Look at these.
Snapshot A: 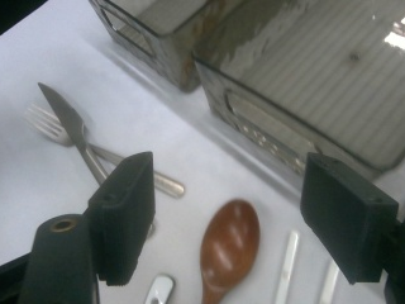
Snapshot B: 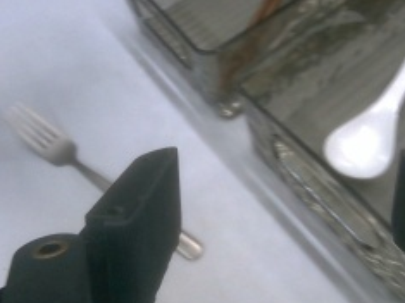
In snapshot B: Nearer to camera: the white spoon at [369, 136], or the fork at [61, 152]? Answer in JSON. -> {"answer": "white spoon"}
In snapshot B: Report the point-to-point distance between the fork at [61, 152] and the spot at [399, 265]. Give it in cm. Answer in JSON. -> {"answer_cm": 25.5}
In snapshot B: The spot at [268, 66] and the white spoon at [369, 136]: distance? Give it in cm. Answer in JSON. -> {"answer_cm": 8.6}
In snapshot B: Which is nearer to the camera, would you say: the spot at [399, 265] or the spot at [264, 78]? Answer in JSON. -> {"answer": "spot at [399, 265]"}
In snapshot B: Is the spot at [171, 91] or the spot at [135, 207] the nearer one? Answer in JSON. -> {"answer": "spot at [135, 207]"}
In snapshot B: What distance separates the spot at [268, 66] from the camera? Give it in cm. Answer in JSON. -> {"answer_cm": 26.3}
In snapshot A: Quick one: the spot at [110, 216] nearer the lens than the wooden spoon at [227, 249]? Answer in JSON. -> {"answer": true}
